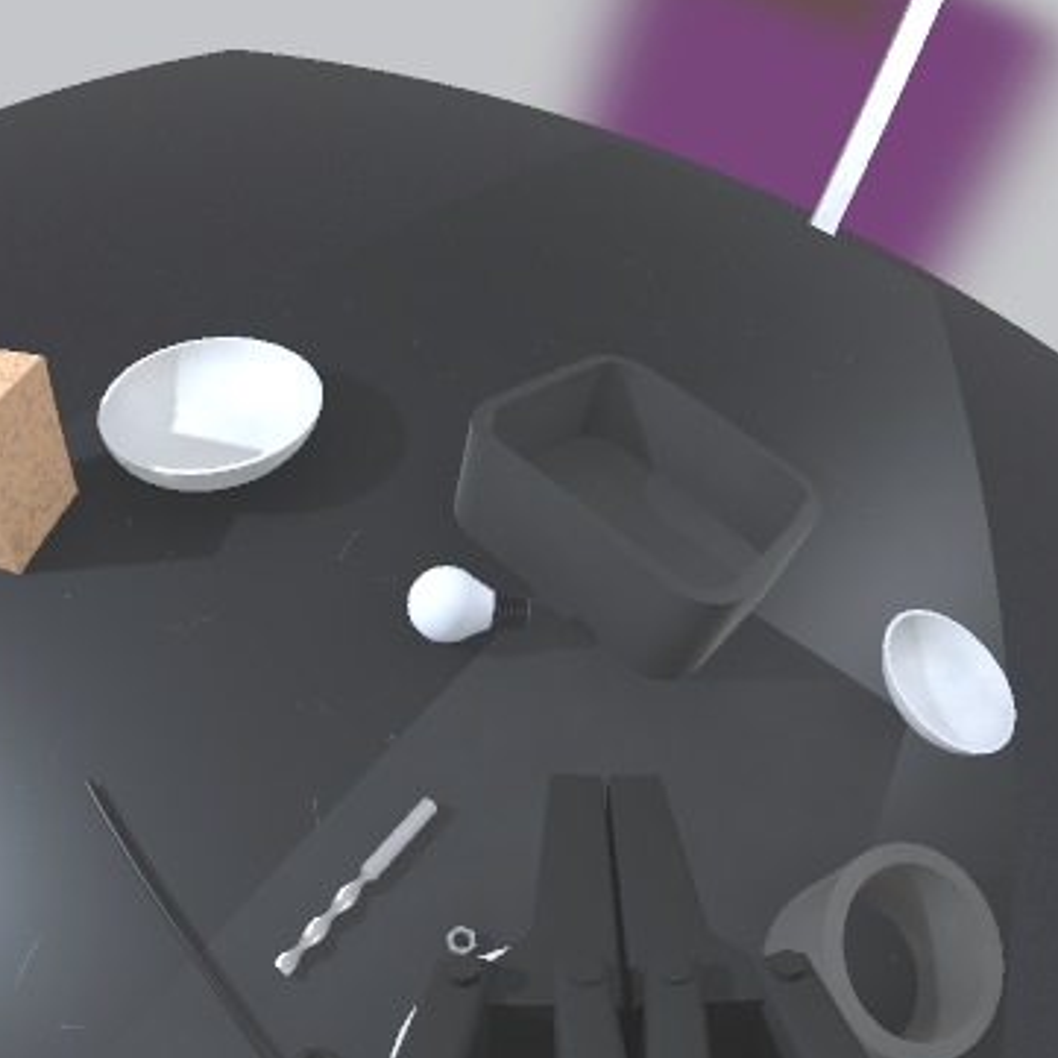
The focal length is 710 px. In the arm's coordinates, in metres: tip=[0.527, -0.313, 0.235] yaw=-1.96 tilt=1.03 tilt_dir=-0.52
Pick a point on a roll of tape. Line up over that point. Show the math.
Roll of tape: at (933, 936)
Going straight down, the gripper lands at: (489, 960)
Error right in the image ≈ 0.195 m
Error up in the image ≈ 0.005 m
Image right, in the arm's axes = (cos(yaw), sin(yaw)) = (cos(-1.96), sin(-1.96)) = (-0.379, -0.925)
Image up, in the arm's axes = (-sin(yaw), cos(yaw)) = (0.925, -0.379)
Move = error right · image right + error up · image up = 0.195 · (-0.379, -0.925) + 0.005 · (0.925, -0.379) = (-0.069, -0.182) m
New position = tip + move = (0.527, -0.313) + (-0.069, -0.182) = (0.458, -0.495) m
Distance to move = √((-0.069)² + (-0.182)²) = 0.195 m
Lined up already (within 0.02 m)? 0.195 ≥ 0.02, so no
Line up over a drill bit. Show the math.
Drill bit: at (356, 886)
Going straight down, the gripper lands at: (489, 960)
Error right in the image ≈ -0.053 m
Error up in the image ≈ 0.021 m
Image right, in the arm's axes = (cos(yaw), sin(yaw)) = (cos(-1.96), sin(-1.96)) = (-0.379, -0.925)
Image up, in the arm's axes = (-sin(yaw), cos(yaw)) = (0.925, -0.379)
Move = error right · image right + error up · image up = -0.053 · (-0.379, -0.925) + 0.021 · (0.925, -0.379) = (0.040, 0.041) m
New position = tip + move = (0.527, -0.313) + (0.040, 0.041) = (0.567, -0.272) m
Distance to move = √(0.040² + 0.041²) = 0.057 m
Lined up already (within 0.02 m)? 0.057 ≥ 0.02, so no
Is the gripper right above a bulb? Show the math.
Bulb: at (461, 605)
Going straight down, the gripper lands at: (489, 960)
Error right in the image ≈ -0.027 m
Error up in the image ≈ 0.141 m
Image right, in the arm's axes = (cos(yaw), sin(yaw)) = (cos(-1.96), sin(-1.96)) = (-0.379, -0.925)
Image up, in the arm's axes = (-sin(yaw), cos(yaw)) = (0.925, -0.379)
Move = error right · image right + error up · image up = -0.027 · (-0.379, -0.925) + 0.141 · (0.925, -0.379) = (0.141, -0.028) m
New position = tip + move = (0.527, -0.313) + (0.141, -0.028) = (0.668, -0.341) m
Distance to move = √(0.141² + (-0.028)²) = 0.144 m
Lined up (within 0.02 m)? 0.144 ≥ 0.02, so no
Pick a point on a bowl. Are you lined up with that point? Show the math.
Bowl: at (948, 684)
Going straight down, the gripper lands at: (489, 960)
Error right in the image ≈ 0.267 m
Error up in the image ≈ 0.163 m
Image right, in the arm's axes = (cos(yaw), sin(yaw)) = (cos(-1.96), sin(-1.96)) = (-0.379, -0.925)
Image up, in the arm's axes = (-sin(yaw), cos(yaw)) = (0.925, -0.379)
Move = error right · image right + error up · image up = 0.267 · (-0.379, -0.925) + 0.163 · (0.925, -0.379) = (0.050, -0.309) m
New position = tip + move = (0.527, -0.313) + (0.050, -0.309) = (0.577, -0.622) m
Distance to move = √(0.050² + (-0.309)²) = 0.313 m
Lined up (within 0.02 m)? 0.313 ≥ 0.02, so no
